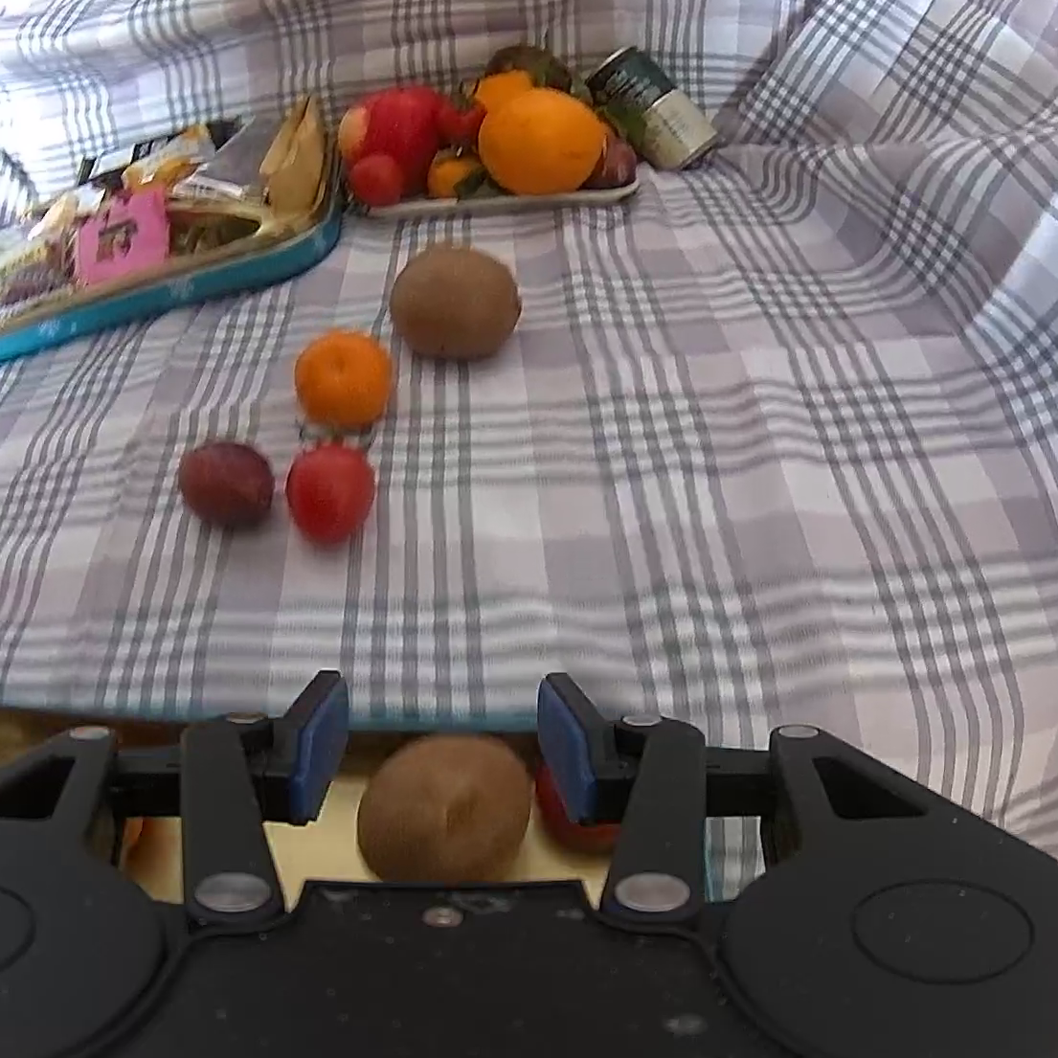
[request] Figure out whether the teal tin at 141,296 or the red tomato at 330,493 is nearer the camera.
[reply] The closer one is the red tomato.
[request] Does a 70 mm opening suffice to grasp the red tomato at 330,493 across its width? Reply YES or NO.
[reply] YES
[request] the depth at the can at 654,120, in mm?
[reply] 435 mm or so.
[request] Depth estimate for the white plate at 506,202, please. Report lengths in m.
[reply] That's 0.405 m.
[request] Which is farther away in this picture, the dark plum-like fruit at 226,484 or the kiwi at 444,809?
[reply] That's the dark plum-like fruit.
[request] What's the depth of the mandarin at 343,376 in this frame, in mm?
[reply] Close to 293 mm.
